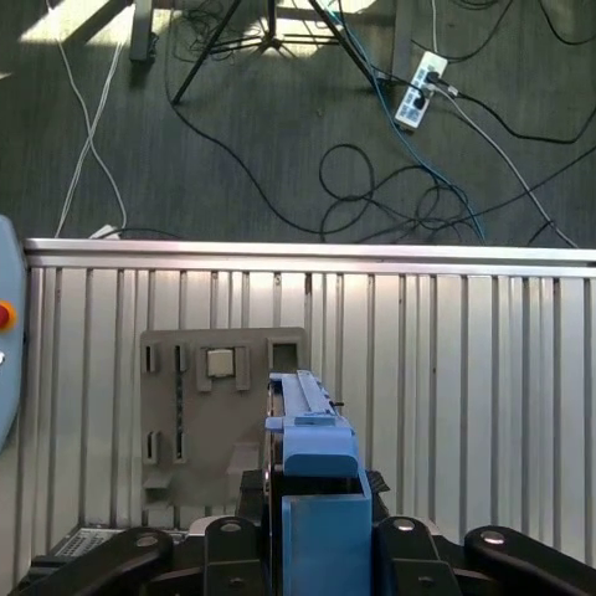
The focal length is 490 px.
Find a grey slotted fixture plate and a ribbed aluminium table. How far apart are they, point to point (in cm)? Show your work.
Grey slotted fixture plate: pixel (169, 421), depth ≈ 60.8 cm
Ribbed aluminium table: pixel (477, 371), depth ≈ 62.5 cm
Gap in the image plane ≈ 39.2 cm
Depth gap = 62.5 − 60.8 = 1.7 cm
Distance = √(gap in the image plane² + depth gap²) = √(39.2² + 1.7²) = 39.2 cm
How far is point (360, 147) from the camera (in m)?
1.491
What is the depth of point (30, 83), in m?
1.501
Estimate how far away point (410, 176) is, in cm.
148.9
